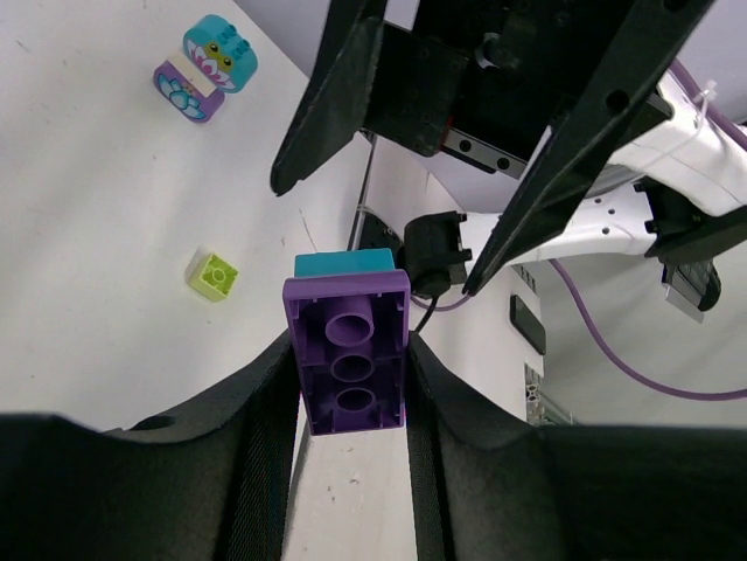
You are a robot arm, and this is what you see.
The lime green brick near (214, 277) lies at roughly 41 centimeters from the camera.
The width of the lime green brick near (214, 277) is 3 centimeters.
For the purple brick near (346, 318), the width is 3 centimeters.
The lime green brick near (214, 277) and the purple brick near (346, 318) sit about 32 centimeters from each other.
